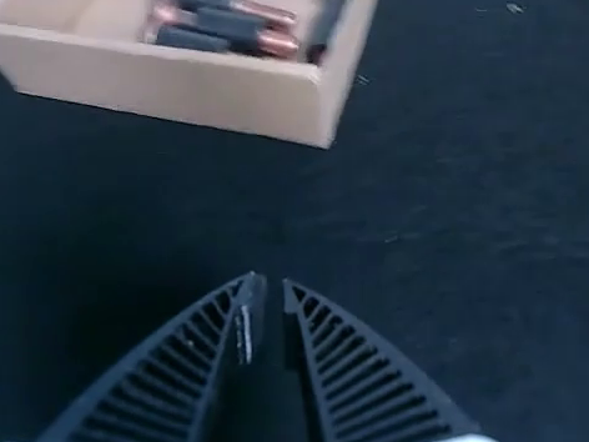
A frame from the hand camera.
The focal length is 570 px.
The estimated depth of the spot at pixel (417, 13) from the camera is 28.4 cm.
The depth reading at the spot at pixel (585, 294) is 19.8 cm.
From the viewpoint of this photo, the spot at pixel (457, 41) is 27.0 cm away.
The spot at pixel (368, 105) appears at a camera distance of 25.4 cm.
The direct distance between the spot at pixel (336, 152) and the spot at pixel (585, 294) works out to 10.8 cm.
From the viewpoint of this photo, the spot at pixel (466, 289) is 20.4 cm away.
